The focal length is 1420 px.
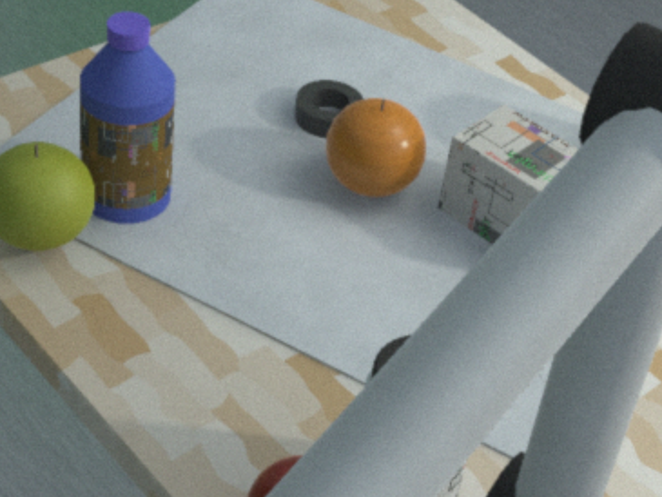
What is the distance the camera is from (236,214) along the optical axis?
110.8cm

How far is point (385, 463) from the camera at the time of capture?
1.509ft

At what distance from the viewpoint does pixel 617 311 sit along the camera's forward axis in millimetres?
593

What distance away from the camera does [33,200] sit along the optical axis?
1.005 metres

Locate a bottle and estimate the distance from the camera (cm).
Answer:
(127, 124), 102.4 cm

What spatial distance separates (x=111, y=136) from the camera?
1.032 meters

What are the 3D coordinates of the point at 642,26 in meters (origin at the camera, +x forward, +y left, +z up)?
(0.543, -0.121, 0.086)

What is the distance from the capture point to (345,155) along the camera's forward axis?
1099 millimetres

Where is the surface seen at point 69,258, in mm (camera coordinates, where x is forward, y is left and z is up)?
(1058, 192, -7)

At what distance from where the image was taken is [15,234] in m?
1.018

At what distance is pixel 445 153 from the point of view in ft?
3.915
